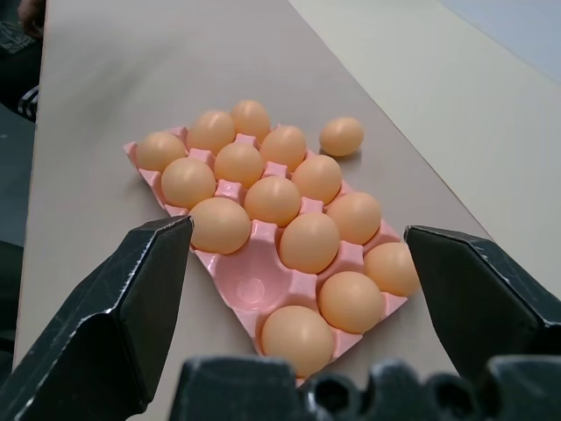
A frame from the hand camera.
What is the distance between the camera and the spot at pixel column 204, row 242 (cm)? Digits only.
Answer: 22.2
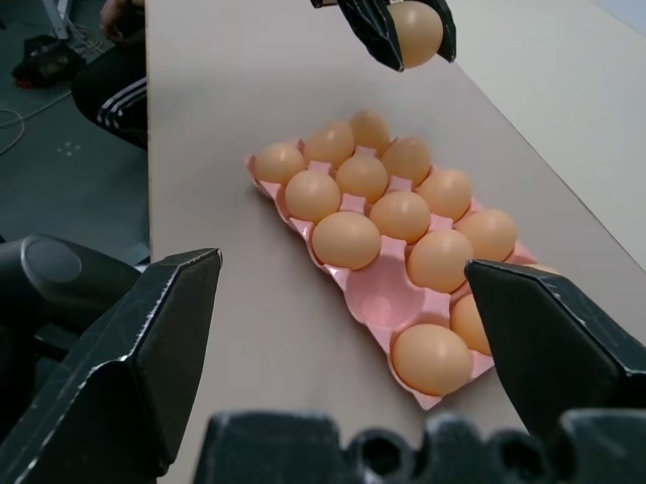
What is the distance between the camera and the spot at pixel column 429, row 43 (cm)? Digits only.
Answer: 25.9
